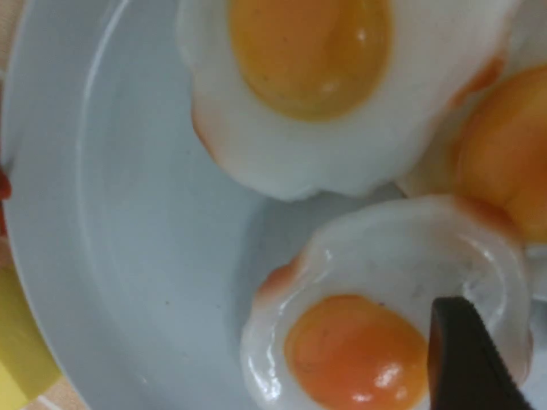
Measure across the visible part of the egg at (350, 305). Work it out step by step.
True size ~ 6.7 cm
Edge pixels: (251, 309), (530, 298)
Size in the image = sqrt((530 - 251)**2 + (309 - 298)**2) = 279 px
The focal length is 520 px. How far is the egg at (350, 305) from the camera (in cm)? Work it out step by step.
Distance from the camera = focal length * true size / size in the image = 520 * 6.7 / 279 = 12.5 cm
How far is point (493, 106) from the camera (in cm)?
11.0
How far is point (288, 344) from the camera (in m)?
0.132
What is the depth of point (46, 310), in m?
0.146
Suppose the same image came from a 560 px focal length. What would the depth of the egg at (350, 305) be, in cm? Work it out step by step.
Distance from the camera = focal length * true size / size in the image = 560 * 6.7 / 279 = 13.4 cm
